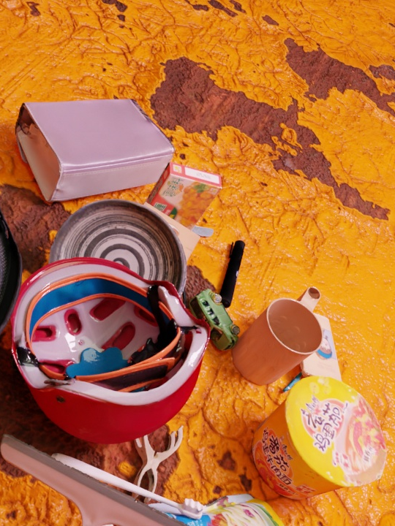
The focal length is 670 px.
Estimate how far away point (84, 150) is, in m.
0.959
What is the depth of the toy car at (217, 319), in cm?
93.6
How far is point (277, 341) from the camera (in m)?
0.881
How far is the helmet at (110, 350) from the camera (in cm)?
78.2
